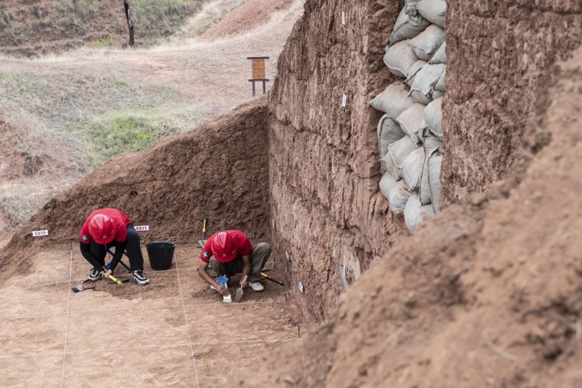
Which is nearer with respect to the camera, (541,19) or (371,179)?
(541,19)

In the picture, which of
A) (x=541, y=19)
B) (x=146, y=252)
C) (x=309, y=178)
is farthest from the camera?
(x=146, y=252)

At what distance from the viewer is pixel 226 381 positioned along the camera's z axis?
1.91 m

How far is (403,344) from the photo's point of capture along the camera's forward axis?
5.31 feet

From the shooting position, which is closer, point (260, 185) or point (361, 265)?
point (361, 265)

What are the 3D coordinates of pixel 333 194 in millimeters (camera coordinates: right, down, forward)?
(315, 5, 5344)

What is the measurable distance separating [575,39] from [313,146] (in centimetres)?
391

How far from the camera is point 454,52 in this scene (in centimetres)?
304

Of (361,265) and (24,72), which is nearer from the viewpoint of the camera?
(361,265)

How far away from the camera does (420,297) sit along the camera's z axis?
1.70 m

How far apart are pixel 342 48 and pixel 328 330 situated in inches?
133

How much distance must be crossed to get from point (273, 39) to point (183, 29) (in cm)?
784

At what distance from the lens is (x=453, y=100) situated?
3.04m

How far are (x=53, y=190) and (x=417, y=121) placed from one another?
8.96m

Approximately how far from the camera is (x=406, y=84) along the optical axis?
4.07 metres

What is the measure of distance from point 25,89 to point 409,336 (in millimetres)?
14604

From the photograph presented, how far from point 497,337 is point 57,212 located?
8216mm

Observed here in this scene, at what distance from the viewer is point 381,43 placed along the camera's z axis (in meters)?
4.35

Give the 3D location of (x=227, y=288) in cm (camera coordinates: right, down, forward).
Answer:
(-64, 95, 727)

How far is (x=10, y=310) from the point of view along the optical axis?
22.4 feet

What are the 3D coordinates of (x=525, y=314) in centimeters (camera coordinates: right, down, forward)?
(45, 23, 139)

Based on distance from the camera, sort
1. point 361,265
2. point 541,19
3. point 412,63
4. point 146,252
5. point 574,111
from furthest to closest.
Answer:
point 146,252
point 361,265
point 412,63
point 541,19
point 574,111

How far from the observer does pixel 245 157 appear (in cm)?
880
